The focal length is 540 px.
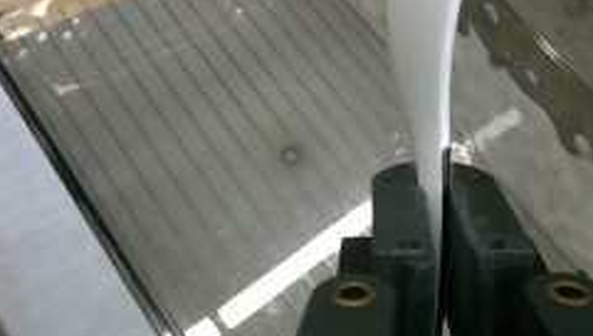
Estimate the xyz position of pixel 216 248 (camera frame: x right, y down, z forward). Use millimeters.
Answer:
(-30, 32, 218)

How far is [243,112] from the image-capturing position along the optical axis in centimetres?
24.6

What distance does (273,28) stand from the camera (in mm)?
268

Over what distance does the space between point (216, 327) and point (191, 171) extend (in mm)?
65

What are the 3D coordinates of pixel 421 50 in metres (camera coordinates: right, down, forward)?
(0.021, -0.020, 0.090)

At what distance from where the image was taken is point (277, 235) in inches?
8.70

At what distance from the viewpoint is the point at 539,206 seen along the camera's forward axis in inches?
8.74

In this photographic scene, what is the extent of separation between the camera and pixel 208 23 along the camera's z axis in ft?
0.88

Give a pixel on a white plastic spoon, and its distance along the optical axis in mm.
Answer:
(431, 23), 89 mm

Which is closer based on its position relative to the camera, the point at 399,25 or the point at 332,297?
the point at 332,297

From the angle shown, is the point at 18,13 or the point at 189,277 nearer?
the point at 189,277

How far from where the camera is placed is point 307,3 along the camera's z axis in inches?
10.87

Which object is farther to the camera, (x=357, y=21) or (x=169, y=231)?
(x=357, y=21)

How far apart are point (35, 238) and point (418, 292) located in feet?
0.60

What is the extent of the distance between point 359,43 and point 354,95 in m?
0.03

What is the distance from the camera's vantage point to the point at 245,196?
0.23 meters

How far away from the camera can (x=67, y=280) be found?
0.692 ft

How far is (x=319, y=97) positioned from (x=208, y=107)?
0.05 metres
